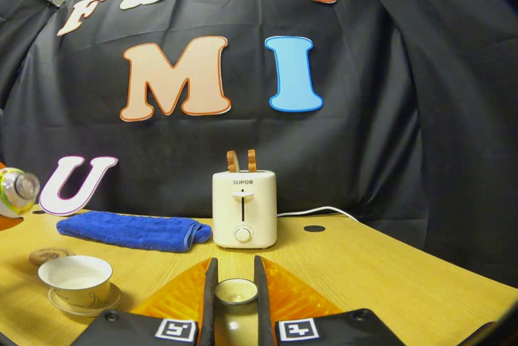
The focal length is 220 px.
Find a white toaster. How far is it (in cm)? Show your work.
Pixel: (242, 187)
Opposite edges: (212, 209), (276, 209)
Size in pixels = 276 - 212 = 64 px
Real size ≈ 13.1 cm
Depth = focal length × real size / size in pixels = 220 × 13.1 / 64 = 45.0 cm
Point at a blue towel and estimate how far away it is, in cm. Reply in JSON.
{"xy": [152, 233], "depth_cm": 45.8}
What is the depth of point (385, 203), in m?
0.652
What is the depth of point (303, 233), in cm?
53.4
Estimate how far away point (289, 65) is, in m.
0.694
